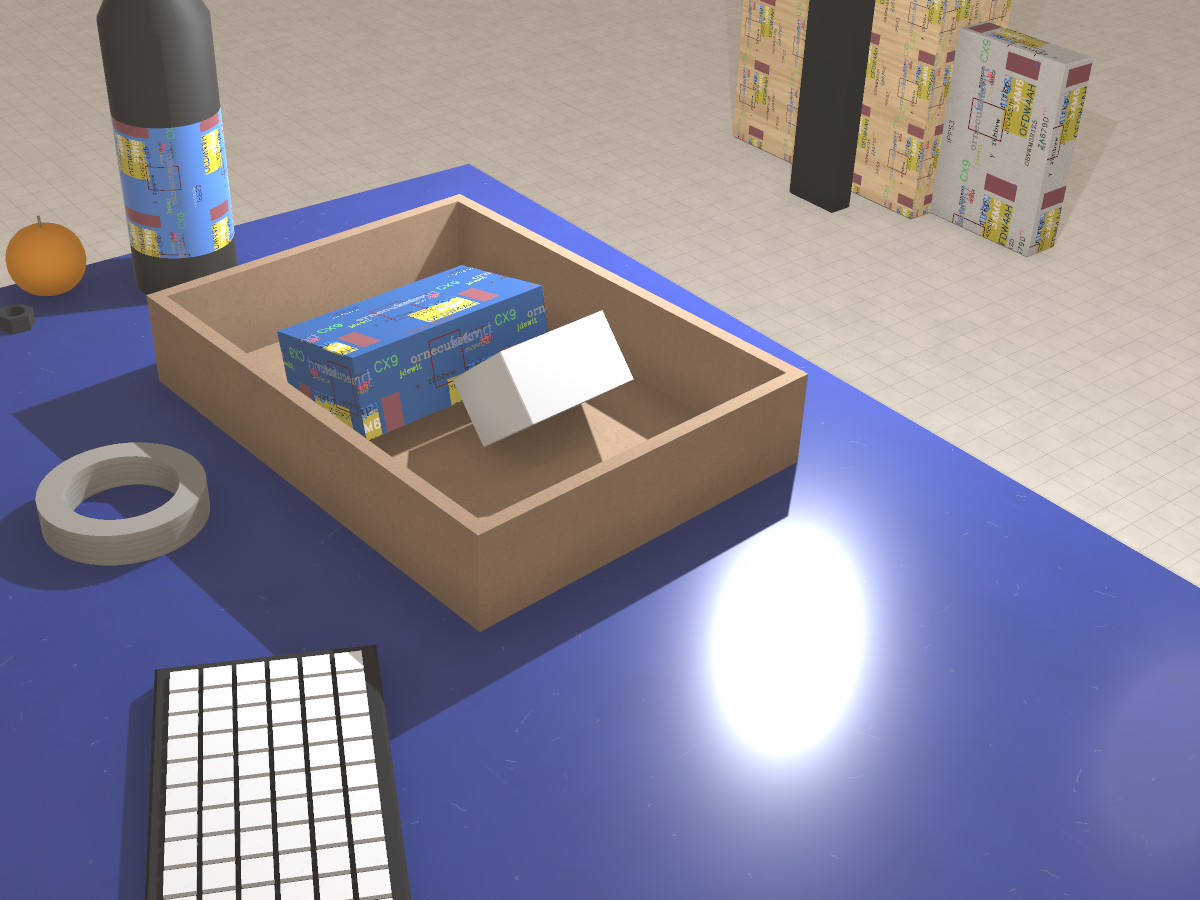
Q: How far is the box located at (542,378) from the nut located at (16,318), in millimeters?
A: 469 millimeters
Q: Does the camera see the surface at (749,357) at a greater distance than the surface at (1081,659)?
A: yes
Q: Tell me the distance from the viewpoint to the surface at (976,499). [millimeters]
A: 1104 millimeters
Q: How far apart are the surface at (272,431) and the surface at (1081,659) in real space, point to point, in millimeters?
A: 564 millimeters
